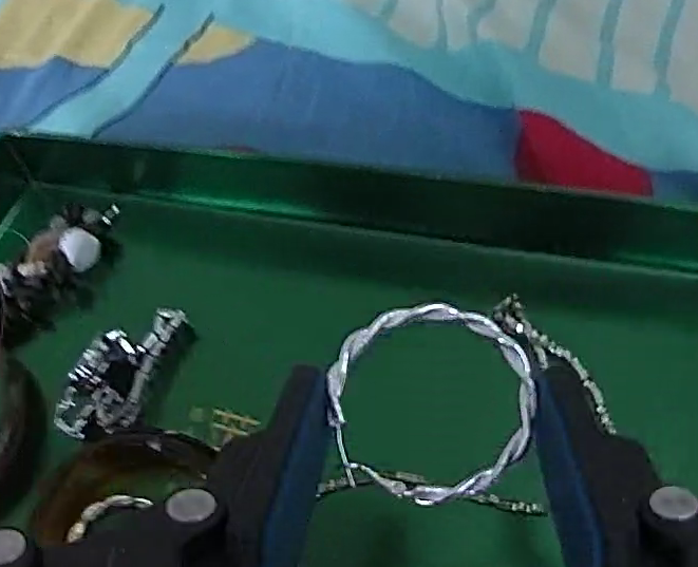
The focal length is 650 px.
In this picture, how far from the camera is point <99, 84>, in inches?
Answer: About 12.1 in.
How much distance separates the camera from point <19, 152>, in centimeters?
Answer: About 25.8 cm.
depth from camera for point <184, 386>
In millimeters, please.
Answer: About 202 mm.
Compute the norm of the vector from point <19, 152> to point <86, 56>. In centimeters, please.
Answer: About 10.2 cm.
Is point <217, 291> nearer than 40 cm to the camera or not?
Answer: Yes.
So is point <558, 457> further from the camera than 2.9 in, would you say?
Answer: Yes.
